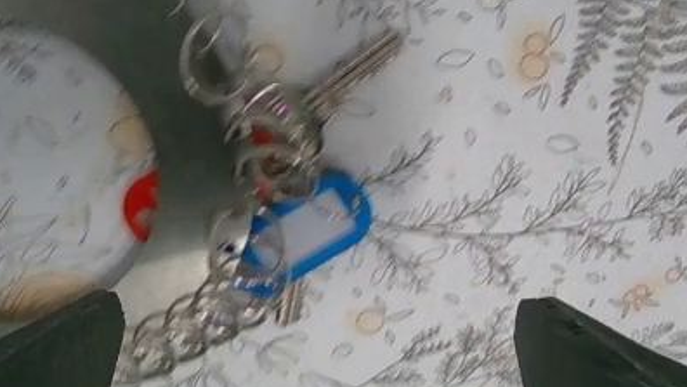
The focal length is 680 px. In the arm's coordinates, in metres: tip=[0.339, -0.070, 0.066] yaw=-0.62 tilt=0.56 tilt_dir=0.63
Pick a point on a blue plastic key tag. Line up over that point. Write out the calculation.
Blue plastic key tag: pixel (330, 223)
Going straight down, the gripper lands at: (283, 225)
Gap right in the picture ~ 0.014 m
Gap up in the picture ~ 0.001 m
Picture right, in the arm's axes = (cos(yaw), sin(yaw)) = (cos(-0.62), sin(-0.62)) = (0.814, -0.581)
Picture up, in the arm's axes = (-sin(yaw), cos(yaw)) = (0.581, 0.814)
Move = gap right * picture right + gap up * picture up = 0.014 * (0.814, -0.581) + 0.001 * (0.581, 0.814) = (0.012, -0.007) m
Goal = tip + move = (0.339, -0.070) + (0.012, -0.007) = (0.351, -0.077) m
Distance to move = sqrt(0.012**2 + (-0.007)**2) = 0.014 m
Already lined up (within 0.02 m)? 0.014 < 0.02, so yes
